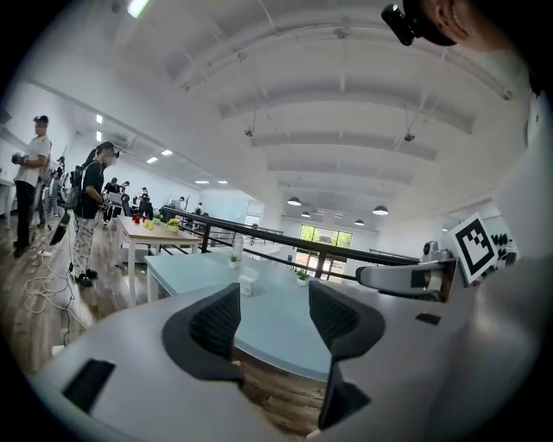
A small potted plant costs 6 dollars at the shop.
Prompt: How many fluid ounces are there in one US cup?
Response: 8 fluid ounces

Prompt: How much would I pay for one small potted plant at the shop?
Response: 6 dollars

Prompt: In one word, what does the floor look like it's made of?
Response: Wood

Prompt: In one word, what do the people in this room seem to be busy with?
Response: Training

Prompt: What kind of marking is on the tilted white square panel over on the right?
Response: It has a blocky black-and-white pattern, like a square printed code.

Prompt: Find the real distance, not the image one, between the spot seen at (247, 282) and the spot at (326, 115). (in cm) Digits only.
Response: 362

